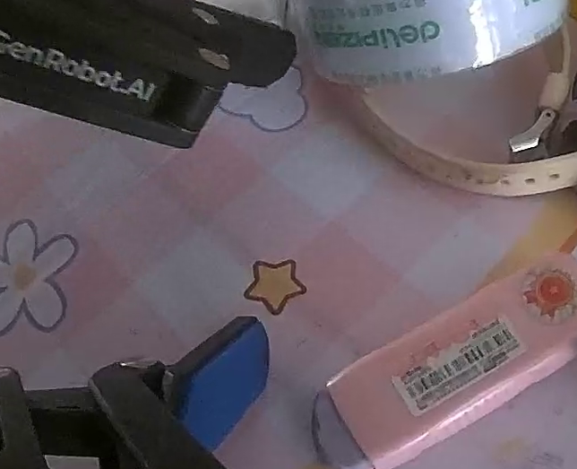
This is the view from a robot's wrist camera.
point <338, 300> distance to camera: 17.6 cm
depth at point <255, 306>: 17.9 cm
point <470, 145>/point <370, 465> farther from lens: point <470, 145>
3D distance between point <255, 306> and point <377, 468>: 5.6 cm
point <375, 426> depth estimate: 14.1 cm
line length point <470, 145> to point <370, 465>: 10.3 cm
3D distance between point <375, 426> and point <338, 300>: 4.3 cm
